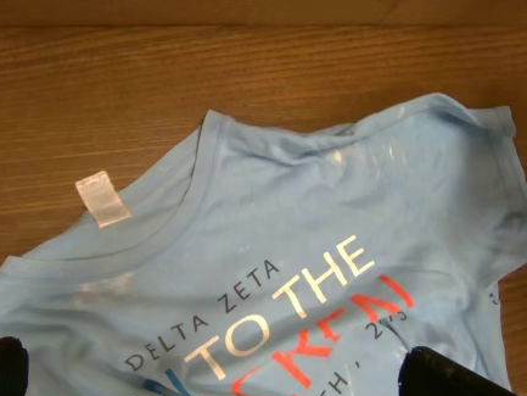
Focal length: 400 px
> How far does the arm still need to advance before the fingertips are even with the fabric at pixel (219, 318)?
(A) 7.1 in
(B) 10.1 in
(A)
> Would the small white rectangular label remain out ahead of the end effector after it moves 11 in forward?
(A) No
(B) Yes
(A)
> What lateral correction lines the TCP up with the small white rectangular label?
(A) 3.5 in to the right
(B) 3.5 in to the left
(B)
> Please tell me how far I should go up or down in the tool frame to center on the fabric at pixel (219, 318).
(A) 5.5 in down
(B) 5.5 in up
(A)
